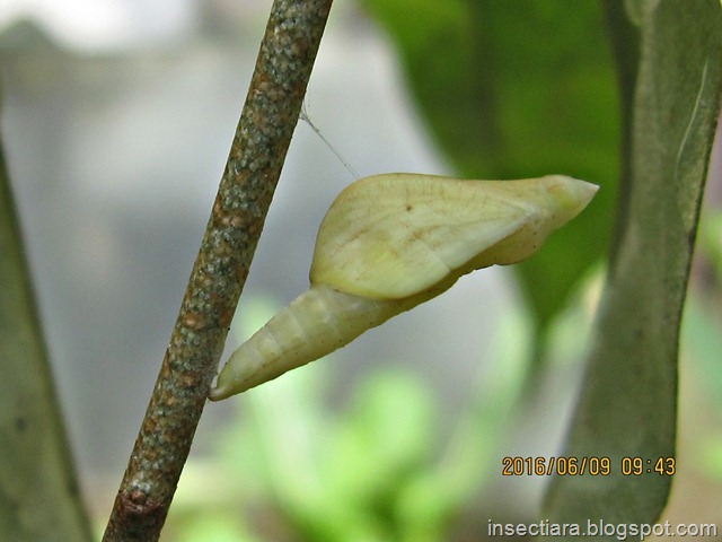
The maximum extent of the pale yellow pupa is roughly 0.026 meters.
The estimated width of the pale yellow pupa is 0.009 meters.
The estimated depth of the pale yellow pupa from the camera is 0.083 meters.
